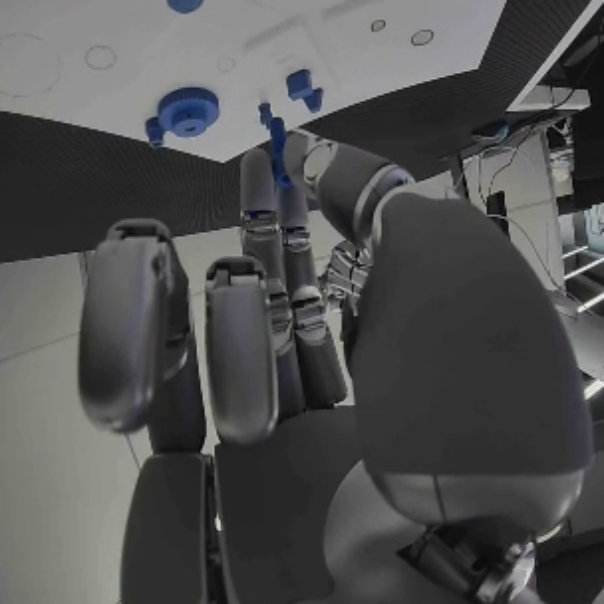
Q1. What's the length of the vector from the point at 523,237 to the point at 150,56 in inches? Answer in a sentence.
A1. That's roughly 60.2 inches.

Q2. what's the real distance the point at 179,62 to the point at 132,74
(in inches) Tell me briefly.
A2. Estimated: 1.6 inches.

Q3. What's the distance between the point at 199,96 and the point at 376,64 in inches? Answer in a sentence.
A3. It comes to 6.9 inches.

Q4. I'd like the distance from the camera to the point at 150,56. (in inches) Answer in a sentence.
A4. It's roughly 6.0 inches from the lens.

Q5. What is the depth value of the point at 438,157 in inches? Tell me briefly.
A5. Looks like 29.9 inches.

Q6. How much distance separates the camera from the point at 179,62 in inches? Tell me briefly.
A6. Somewhere near 6.7 inches.

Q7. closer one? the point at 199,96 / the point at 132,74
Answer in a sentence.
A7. The point at 132,74 is nearer the lens.

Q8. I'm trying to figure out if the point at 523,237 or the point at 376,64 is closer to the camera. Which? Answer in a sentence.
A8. That would be the point at 376,64.

